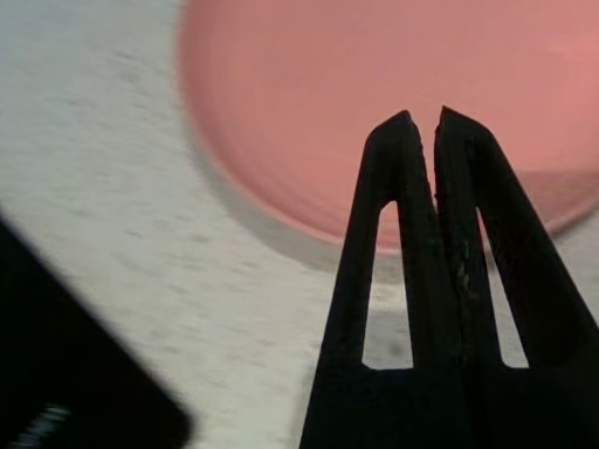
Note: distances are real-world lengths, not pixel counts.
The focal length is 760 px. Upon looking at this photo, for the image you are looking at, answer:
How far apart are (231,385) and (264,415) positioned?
17 millimetres

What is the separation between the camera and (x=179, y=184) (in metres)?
0.309

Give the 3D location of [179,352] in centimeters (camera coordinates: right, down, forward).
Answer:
(-4.2, 4.6, 28.4)

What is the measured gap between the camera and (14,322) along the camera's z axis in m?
0.290

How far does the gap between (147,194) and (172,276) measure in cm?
3.7

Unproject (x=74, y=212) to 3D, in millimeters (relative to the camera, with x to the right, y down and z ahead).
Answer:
(-89, -6, 314)

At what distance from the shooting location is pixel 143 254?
0.989 feet

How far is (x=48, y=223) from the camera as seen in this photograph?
0.313m

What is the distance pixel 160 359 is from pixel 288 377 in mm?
47

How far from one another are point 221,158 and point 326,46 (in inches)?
2.75

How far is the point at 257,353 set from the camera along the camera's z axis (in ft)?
0.907

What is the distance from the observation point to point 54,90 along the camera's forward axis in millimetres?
338

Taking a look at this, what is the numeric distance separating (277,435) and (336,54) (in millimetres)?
149

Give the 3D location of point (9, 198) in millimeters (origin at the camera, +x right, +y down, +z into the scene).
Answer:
(-116, -11, 320)

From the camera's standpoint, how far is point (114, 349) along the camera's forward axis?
0.931ft

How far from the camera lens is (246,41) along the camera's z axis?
30.8 centimetres

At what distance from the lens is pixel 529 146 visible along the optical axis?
27.4cm

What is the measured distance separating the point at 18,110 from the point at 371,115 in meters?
0.156
